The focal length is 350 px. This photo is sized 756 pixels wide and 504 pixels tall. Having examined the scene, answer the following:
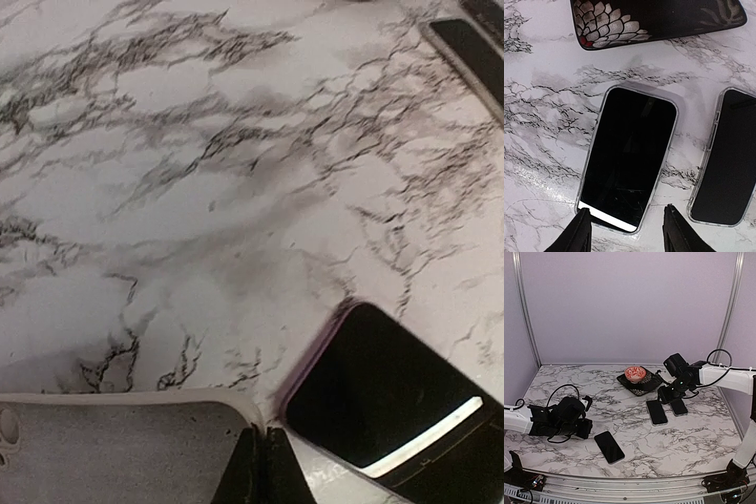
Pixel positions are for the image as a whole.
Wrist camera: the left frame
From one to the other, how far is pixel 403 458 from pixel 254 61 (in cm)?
23.9

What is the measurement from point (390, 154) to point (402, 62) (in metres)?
0.093

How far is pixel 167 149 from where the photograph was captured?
0.585 feet

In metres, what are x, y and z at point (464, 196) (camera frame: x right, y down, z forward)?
(0.133, -0.035, 0.193)

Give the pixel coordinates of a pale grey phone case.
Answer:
[107, 452]

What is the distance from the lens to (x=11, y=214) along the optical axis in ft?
0.520

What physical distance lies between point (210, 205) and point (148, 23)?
0.496 feet

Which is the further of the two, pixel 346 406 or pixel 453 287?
pixel 453 287

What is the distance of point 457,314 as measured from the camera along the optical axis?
0.170m

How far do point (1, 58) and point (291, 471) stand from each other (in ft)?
0.973

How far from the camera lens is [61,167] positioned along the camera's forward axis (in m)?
0.169

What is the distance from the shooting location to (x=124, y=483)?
11.3cm

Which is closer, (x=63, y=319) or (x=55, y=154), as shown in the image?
(x=63, y=319)

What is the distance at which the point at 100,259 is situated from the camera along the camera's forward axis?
15.8cm

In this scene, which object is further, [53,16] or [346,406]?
[53,16]

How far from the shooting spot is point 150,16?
20.9cm

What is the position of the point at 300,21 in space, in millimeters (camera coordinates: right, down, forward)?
(34, -170, 222)

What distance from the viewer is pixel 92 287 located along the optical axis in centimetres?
15.4
